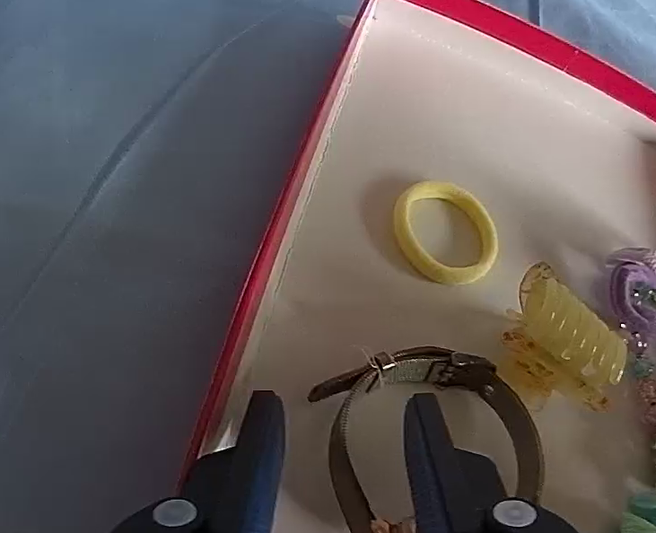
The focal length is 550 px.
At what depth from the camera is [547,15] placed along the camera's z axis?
0.285 m

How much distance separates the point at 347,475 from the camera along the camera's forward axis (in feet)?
0.409

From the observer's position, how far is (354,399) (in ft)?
0.461

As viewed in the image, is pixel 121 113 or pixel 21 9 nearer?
pixel 121 113

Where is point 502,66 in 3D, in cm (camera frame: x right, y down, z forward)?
(8.0, -9.3, 23.6)

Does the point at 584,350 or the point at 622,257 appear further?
the point at 622,257

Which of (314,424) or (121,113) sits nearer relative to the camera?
(314,424)

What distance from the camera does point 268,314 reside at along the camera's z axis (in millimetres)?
150

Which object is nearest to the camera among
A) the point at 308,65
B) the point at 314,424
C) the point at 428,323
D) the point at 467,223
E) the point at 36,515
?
the point at 36,515

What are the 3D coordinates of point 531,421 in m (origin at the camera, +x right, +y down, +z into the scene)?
(0.057, 0.044, 0.144)

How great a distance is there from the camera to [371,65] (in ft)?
0.710

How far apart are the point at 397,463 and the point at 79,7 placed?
22.6 centimetres

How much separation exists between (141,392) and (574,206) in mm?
173

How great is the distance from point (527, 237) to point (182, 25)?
0.534ft

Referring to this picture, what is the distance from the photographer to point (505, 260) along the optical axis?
0.598ft

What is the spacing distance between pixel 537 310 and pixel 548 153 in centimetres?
10.5

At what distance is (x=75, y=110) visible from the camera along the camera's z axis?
0.579ft

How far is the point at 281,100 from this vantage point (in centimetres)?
19.2

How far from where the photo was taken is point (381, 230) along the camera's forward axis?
0.176 meters

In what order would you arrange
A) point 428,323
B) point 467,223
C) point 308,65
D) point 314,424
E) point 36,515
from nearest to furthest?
point 36,515 < point 314,424 < point 428,323 < point 467,223 < point 308,65

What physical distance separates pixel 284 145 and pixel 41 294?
91 millimetres

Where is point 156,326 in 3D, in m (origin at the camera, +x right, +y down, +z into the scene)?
(-0.045, 0.016, 0.141)

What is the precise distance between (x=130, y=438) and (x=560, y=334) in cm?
11.5
